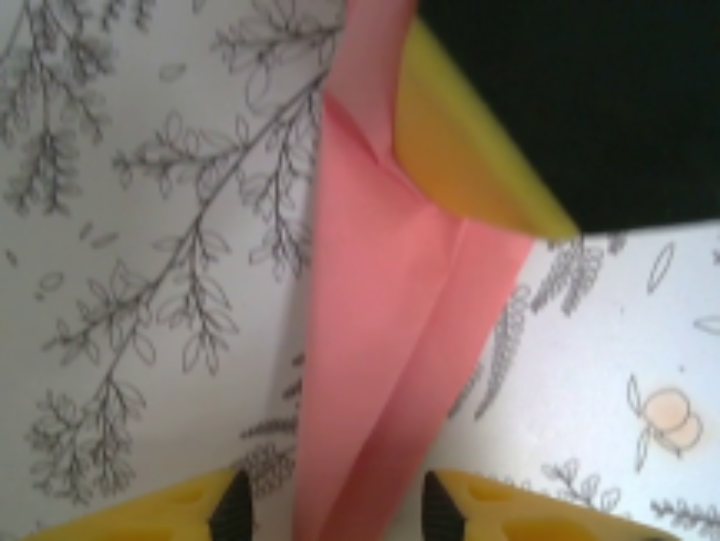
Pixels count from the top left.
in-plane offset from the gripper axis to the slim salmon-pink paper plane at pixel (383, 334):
0.009 m to the right, 0.023 m up.
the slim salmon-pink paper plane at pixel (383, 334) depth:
0.101 m.
